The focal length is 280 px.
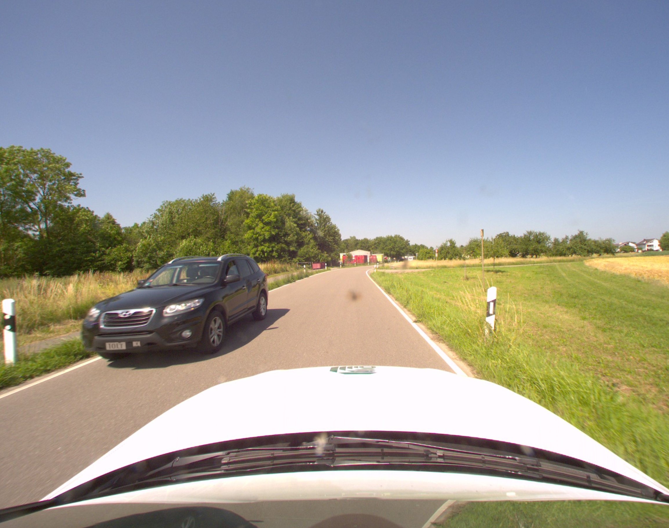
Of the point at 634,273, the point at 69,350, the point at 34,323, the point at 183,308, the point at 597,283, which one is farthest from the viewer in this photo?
the point at 634,273

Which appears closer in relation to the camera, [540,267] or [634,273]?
[634,273]

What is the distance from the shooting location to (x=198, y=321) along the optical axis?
5.22 meters

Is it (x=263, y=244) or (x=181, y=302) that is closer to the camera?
(x=181, y=302)

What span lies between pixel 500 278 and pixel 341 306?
2530 cm

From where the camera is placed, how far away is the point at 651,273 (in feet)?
61.7

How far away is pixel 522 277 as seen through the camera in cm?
2783

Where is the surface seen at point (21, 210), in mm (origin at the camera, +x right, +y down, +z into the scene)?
(-32905, -5562, 31512)

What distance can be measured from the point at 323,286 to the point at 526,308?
10.1 metres

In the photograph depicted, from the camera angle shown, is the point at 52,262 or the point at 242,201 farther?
the point at 242,201

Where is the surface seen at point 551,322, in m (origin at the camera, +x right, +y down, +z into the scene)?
(6.76, 1.79, 8.50)

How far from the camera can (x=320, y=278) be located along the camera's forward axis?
973 inches

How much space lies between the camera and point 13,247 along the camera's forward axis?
37.8 metres

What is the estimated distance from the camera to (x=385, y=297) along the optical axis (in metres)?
11.3

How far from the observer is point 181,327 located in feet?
16.9

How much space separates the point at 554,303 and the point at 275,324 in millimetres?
12179

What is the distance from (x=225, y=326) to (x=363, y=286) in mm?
11444

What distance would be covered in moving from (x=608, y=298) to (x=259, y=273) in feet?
49.1

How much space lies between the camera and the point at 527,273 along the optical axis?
32.1 metres

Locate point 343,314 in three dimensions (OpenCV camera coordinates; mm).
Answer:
(251, 1394, 7931)

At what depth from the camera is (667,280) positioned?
15.8 meters

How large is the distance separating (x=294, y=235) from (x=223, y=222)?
497 inches

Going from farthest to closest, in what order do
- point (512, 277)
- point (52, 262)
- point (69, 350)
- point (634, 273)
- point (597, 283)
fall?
point (52, 262)
point (512, 277)
point (634, 273)
point (597, 283)
point (69, 350)
